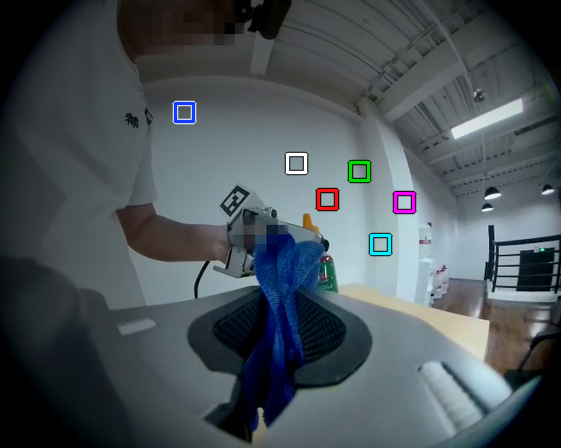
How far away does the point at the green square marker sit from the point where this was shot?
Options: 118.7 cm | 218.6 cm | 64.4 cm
118.7 cm

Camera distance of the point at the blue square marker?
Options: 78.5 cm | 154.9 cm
78.5 cm

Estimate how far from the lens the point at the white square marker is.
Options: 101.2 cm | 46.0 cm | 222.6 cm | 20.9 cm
101.2 cm

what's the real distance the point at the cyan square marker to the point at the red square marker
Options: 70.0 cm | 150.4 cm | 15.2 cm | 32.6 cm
70.0 cm

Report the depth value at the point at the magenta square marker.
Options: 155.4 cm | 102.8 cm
102.8 cm

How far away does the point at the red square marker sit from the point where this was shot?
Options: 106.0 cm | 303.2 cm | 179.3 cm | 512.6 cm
106.0 cm

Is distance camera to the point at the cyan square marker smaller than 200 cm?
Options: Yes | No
Yes

